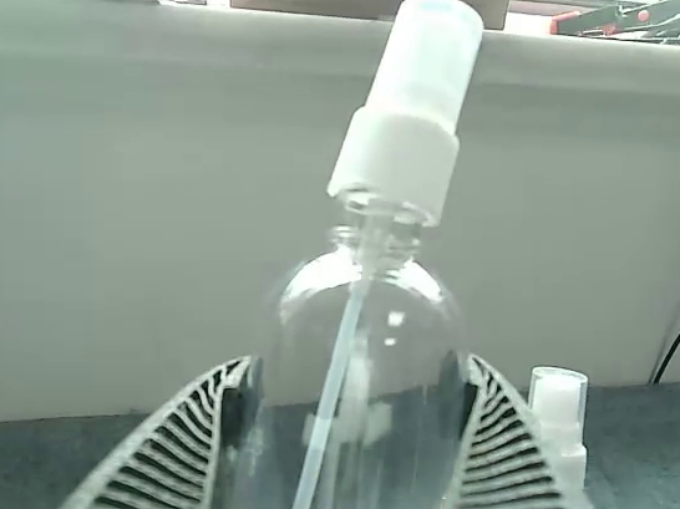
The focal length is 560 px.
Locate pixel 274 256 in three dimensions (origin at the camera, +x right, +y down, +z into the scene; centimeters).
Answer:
(-4.5, 0.2, 39.0)

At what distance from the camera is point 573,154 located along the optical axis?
1.329 ft

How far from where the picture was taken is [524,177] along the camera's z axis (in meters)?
0.404

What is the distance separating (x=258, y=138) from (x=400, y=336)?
0.269m

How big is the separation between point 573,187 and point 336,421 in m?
0.349

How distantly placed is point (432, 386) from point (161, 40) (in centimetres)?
28.2

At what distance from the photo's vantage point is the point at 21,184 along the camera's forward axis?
1.146ft

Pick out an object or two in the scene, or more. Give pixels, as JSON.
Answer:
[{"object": "clear bottle", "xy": [354, 336]}]

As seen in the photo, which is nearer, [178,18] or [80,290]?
[178,18]

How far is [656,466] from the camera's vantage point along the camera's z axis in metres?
0.386

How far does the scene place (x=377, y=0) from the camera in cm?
35.4

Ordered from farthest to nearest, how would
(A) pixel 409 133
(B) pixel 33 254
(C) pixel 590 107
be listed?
(C) pixel 590 107, (B) pixel 33 254, (A) pixel 409 133

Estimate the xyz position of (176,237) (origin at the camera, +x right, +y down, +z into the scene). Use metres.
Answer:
(-0.109, -0.012, 0.374)

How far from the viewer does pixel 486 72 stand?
370 mm

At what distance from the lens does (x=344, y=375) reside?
0.120 meters

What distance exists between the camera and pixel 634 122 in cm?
40.6

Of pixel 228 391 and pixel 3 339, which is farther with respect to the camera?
pixel 3 339

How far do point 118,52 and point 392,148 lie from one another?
10.55 inches
